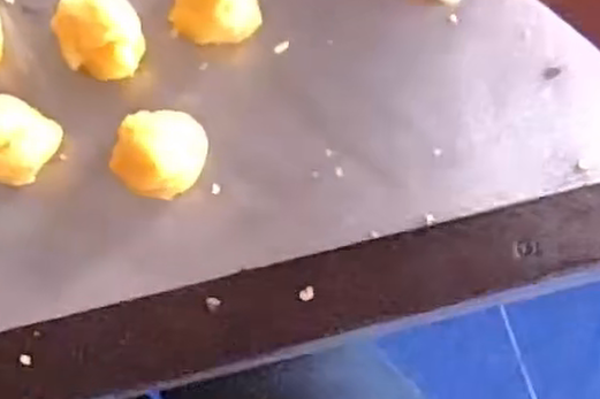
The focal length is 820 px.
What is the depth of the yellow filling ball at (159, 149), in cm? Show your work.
Endpoints: (110, 154), (209, 153)
Physical size: about 4.0 cm
Size in the image = sqrt((209 - 110)^2 + (154 - 153)^2) = 99 px
Depth = focal length * physical size / size in the image = 820 * 4.0 / 99 = 33.1 cm
